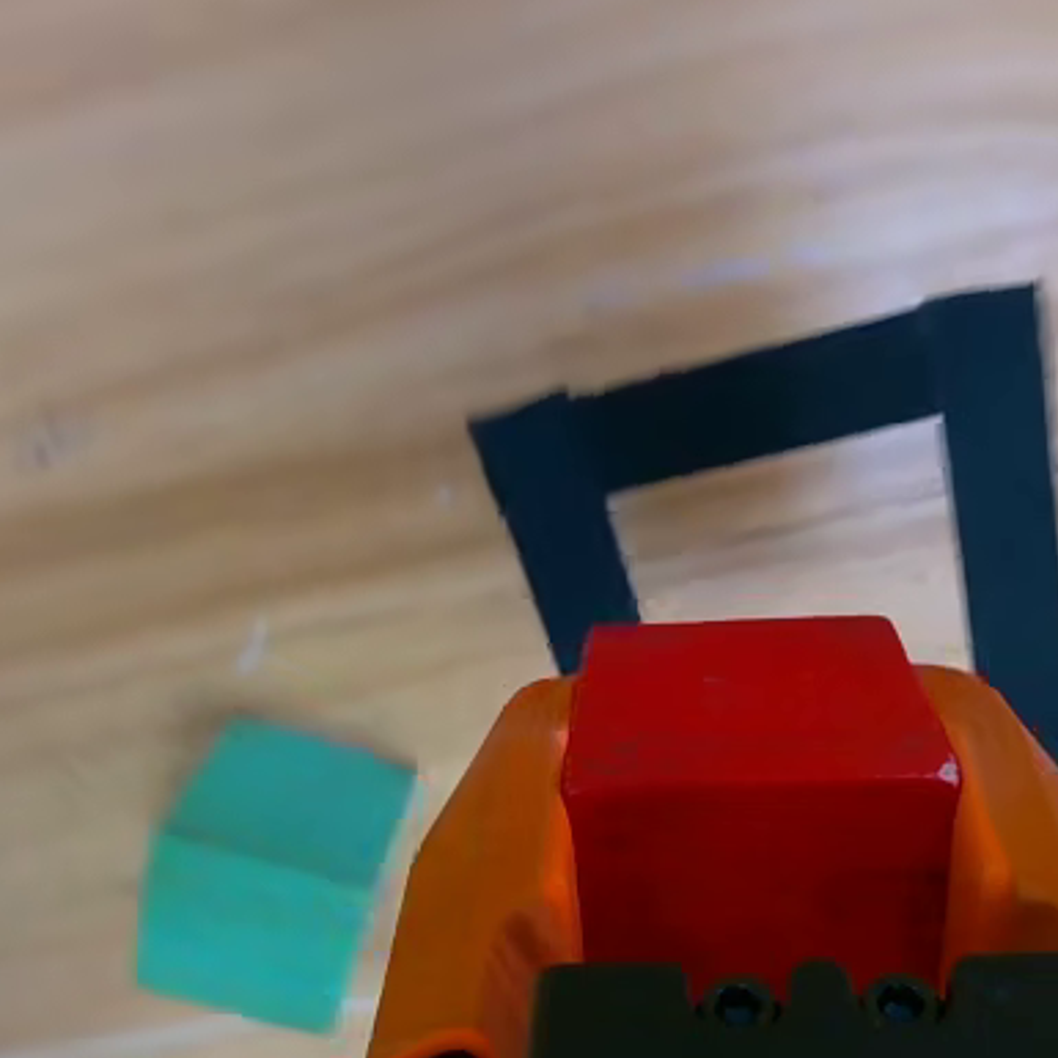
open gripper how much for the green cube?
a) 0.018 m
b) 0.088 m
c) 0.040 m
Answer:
c)
